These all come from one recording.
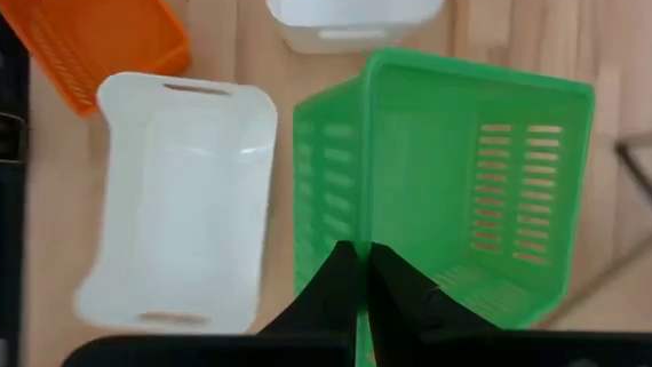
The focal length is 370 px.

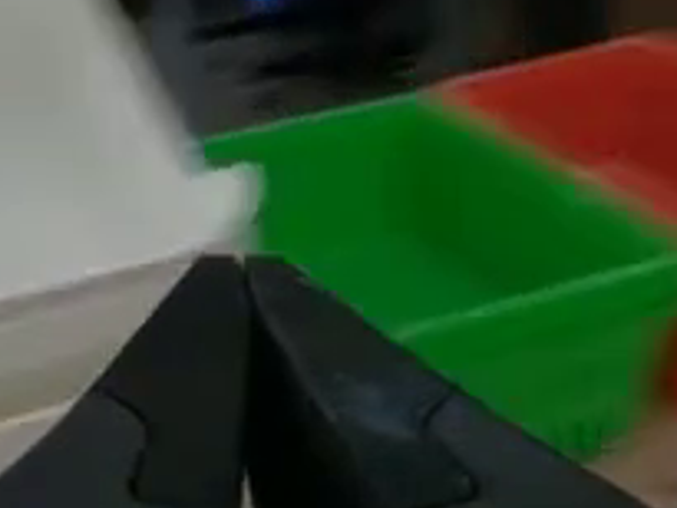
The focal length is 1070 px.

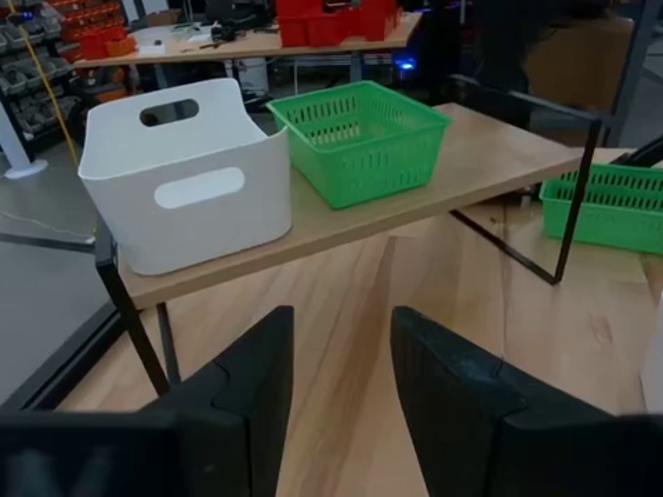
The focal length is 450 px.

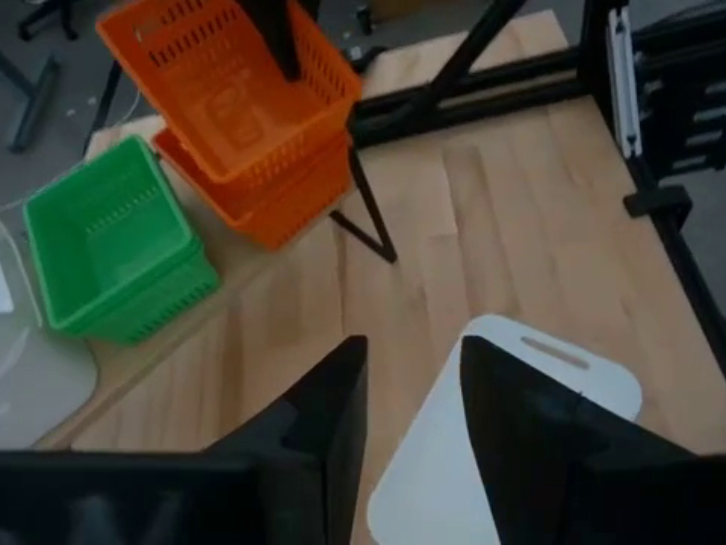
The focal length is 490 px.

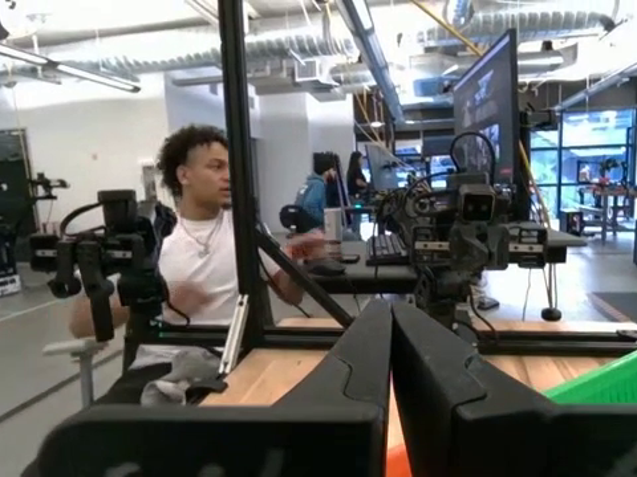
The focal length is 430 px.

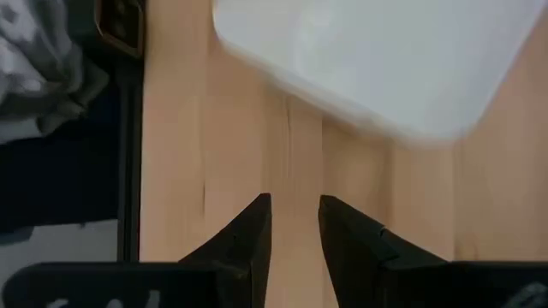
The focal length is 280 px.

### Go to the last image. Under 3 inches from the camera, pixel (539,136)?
nope

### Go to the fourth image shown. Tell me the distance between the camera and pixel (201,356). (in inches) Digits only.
21.7

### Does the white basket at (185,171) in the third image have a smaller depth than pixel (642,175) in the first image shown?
yep

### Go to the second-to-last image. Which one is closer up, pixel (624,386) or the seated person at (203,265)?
pixel (624,386)

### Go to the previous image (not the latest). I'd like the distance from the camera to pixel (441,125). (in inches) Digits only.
211.9

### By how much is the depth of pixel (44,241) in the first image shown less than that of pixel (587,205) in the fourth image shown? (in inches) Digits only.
6.6

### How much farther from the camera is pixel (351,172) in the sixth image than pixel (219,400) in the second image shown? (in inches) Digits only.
5.2

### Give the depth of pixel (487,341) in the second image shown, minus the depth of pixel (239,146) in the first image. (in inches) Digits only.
-2.9

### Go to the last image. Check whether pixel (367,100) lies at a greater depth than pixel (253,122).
nope

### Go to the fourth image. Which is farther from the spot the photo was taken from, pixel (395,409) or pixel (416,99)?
pixel (416,99)

